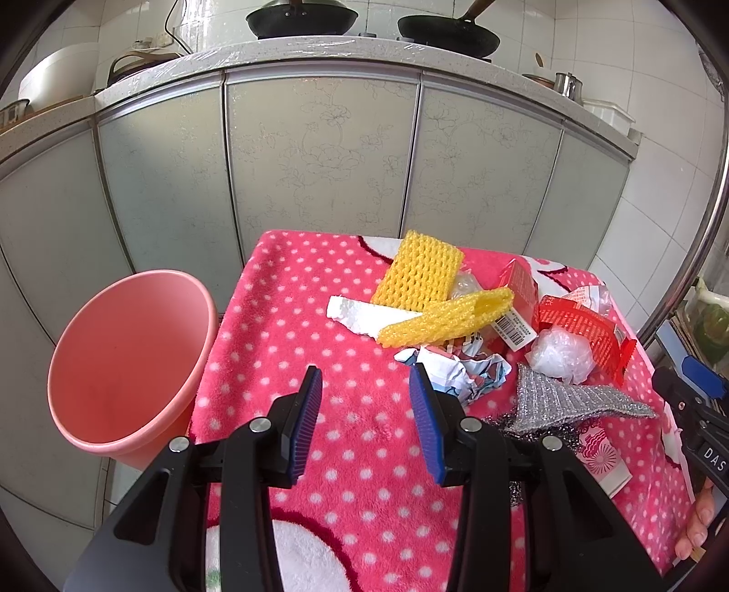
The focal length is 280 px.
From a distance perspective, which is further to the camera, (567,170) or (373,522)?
(567,170)

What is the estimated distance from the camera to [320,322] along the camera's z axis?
235 millimetres

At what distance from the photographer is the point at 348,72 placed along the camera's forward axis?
0.41 meters

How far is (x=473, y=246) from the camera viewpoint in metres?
0.71

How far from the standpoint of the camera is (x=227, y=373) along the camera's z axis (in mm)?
177

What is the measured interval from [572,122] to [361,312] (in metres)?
0.75

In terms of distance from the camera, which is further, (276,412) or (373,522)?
(373,522)

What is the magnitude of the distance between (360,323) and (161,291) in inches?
9.78

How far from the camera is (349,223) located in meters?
0.64

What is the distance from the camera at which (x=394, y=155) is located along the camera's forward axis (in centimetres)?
53.6

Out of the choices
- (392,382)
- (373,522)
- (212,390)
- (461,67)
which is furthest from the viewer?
(461,67)

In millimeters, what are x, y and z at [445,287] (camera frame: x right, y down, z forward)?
(67, -10, 228)

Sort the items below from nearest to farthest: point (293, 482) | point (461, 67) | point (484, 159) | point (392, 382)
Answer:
point (293, 482), point (392, 382), point (461, 67), point (484, 159)

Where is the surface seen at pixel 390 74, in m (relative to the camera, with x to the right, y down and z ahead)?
(0.050, -0.438, 0.413)

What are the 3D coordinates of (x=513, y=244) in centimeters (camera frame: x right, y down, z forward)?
(42.8, -15.9, 71.5)

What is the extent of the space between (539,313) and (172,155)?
27.89 inches

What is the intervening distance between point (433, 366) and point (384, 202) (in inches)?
20.44

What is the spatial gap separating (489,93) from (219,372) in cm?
66.8

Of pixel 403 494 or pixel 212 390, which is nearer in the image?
pixel 403 494

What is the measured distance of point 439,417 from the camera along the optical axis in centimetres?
8.3

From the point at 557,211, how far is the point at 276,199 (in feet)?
2.49

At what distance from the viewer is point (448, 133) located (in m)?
0.50

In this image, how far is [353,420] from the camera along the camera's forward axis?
0.18 metres
